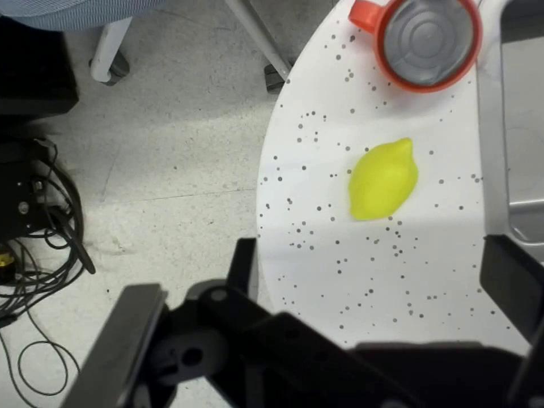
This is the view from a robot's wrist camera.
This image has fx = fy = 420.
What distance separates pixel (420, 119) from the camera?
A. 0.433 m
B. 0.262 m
B.
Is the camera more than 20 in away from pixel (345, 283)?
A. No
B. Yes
A.
